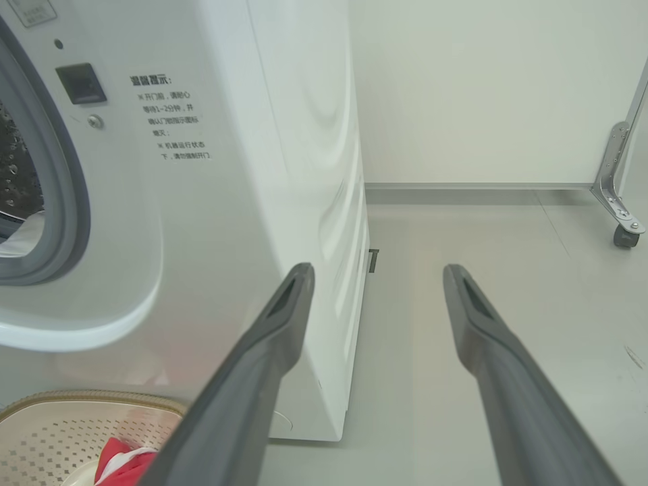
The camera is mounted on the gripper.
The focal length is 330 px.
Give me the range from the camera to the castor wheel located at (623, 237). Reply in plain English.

The estimated depth of the castor wheel located at (623, 237) from the camera is 0.647 m.

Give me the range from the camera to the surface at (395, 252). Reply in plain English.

The estimated depth of the surface at (395, 252) from the camera is 0.786 m.

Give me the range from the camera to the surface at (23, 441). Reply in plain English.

The estimated depth of the surface at (23, 441) from the camera is 0.424 m.

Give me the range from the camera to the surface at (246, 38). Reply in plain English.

The estimated depth of the surface at (246, 38) from the camera is 0.200 m.

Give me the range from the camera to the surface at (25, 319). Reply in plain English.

The estimated depth of the surface at (25, 319) from the camera is 0.378 m.

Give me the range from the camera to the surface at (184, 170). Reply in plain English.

The estimated depth of the surface at (184, 170) from the camera is 0.210 m.

